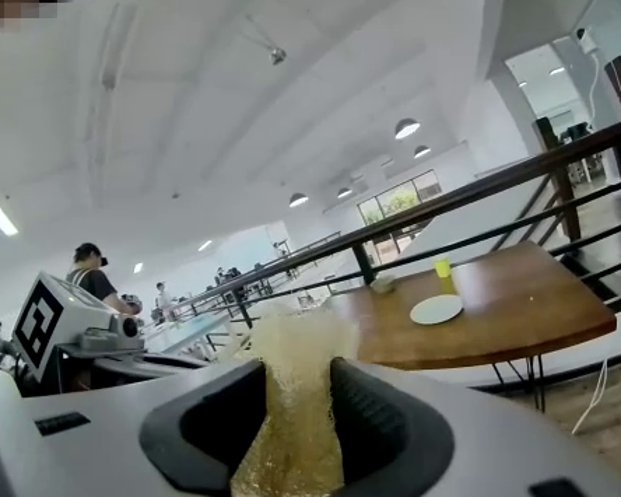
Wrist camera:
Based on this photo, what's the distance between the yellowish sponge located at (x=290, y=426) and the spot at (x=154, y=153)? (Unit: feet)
Taking depth into account, the yellowish sponge located at (x=290, y=426) and the spot at (x=154, y=153) are 14.4 ft apart.

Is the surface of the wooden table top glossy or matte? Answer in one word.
Glossy

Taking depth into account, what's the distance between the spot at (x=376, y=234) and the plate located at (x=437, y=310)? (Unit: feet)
Between the spot at (x=376, y=234) and the plate located at (x=437, y=310), the distance is 1.9 ft.

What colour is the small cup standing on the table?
The cup is bright yellow.

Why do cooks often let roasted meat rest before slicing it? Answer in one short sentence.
Resting helps the meat keep more of its juices when it is cut.

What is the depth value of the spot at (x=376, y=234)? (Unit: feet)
The camera is separated from the spot at (x=376, y=234) by 3.6 ft.

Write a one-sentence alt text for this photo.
A gripper holds a pale yellow, mesh-like object in front of a wooden table in a bright, white-walled room with dark railings.

